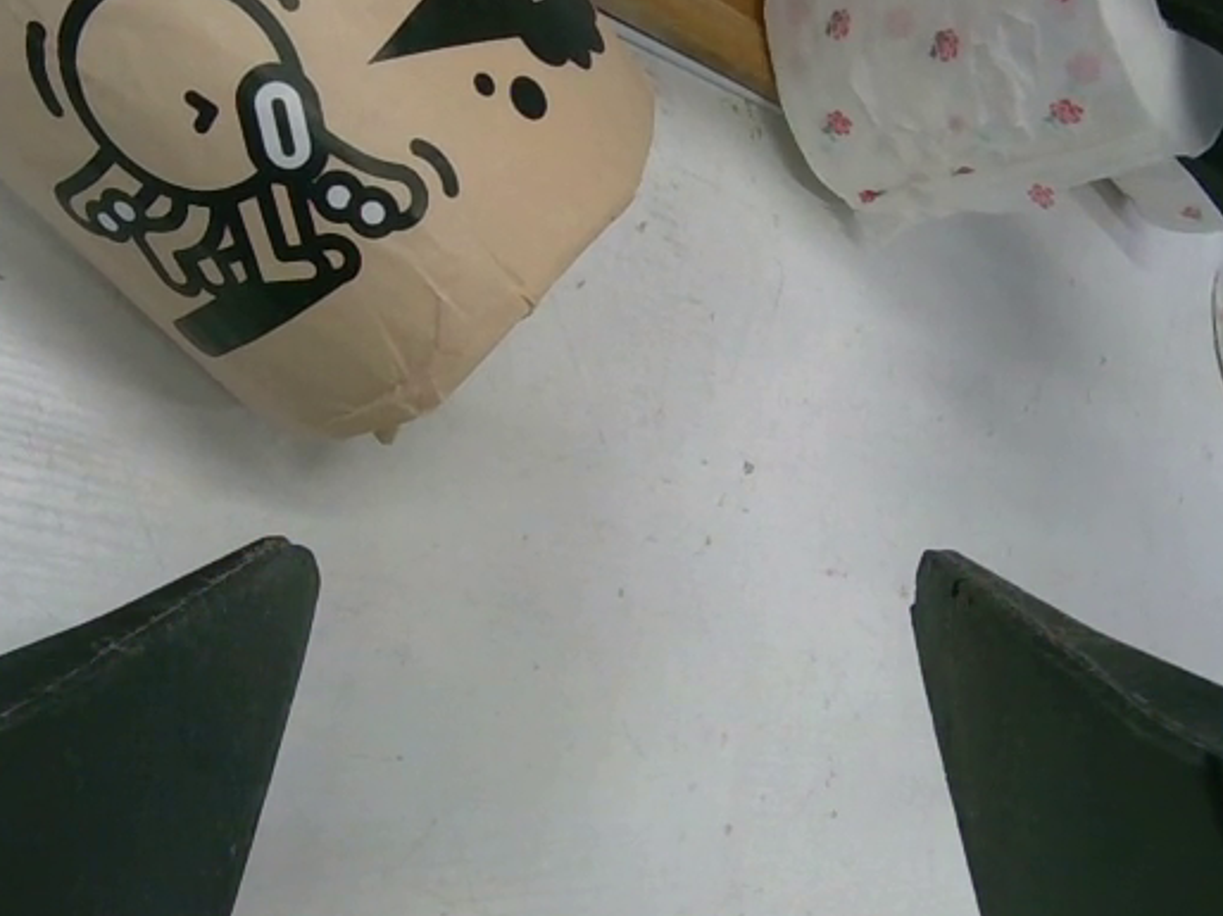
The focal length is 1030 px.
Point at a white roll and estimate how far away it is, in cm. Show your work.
Pixel: (988, 74)
Opposite edges: (769, 39), (1188, 39)
Apparent size = 1188 - 769 = 419 px
True size ~ 12.9 cm
Depth = focal length * true size / apparent size = 1030 * 12.9 / 419 = 31.7 cm
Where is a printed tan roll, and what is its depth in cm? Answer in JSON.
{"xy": [281, 67], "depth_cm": 15.4}
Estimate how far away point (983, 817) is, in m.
0.118
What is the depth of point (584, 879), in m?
0.282
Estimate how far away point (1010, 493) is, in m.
0.456
